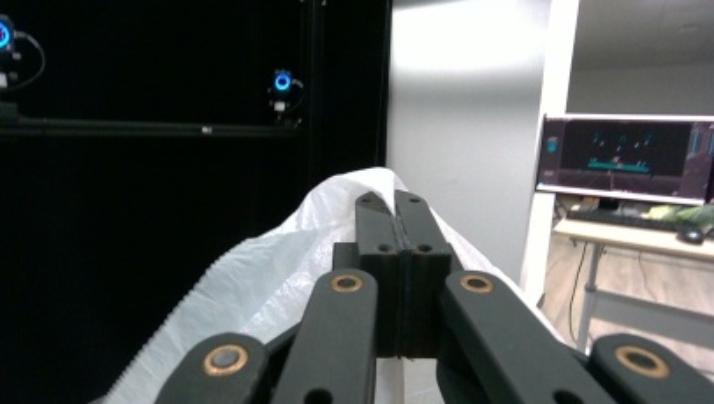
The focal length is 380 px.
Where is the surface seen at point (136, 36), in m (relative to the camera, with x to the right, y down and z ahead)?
(-0.658, -0.496, 1.125)

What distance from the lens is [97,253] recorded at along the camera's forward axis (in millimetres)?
1123

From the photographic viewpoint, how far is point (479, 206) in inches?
72.17

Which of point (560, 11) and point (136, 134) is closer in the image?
point (136, 134)

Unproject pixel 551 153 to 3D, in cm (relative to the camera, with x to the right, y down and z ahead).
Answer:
(86.2, -21.4, 169.5)

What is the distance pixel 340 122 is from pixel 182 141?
657 millimetres

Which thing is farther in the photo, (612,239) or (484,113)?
(484,113)

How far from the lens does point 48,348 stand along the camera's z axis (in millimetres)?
1063

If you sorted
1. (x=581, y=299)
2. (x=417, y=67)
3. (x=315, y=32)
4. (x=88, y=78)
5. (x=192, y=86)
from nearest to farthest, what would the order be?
(x=88, y=78), (x=192, y=86), (x=315, y=32), (x=417, y=67), (x=581, y=299)

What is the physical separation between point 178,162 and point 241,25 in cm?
57.6

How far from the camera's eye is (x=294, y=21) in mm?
1542

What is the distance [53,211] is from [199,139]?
1.539ft

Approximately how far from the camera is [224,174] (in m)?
1.422

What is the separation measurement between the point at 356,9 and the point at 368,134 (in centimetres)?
50.4

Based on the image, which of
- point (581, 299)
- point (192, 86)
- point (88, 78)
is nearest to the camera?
point (88, 78)

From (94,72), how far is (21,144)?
0.872 ft

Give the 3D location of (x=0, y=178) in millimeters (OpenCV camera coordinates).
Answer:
(-876, -58, 928)

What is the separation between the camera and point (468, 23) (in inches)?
67.36

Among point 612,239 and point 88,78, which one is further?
point 612,239

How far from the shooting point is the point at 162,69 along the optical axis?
3.951 ft

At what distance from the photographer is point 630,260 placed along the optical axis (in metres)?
3.211

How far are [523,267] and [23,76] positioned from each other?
1.913 meters

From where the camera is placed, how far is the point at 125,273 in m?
1.199
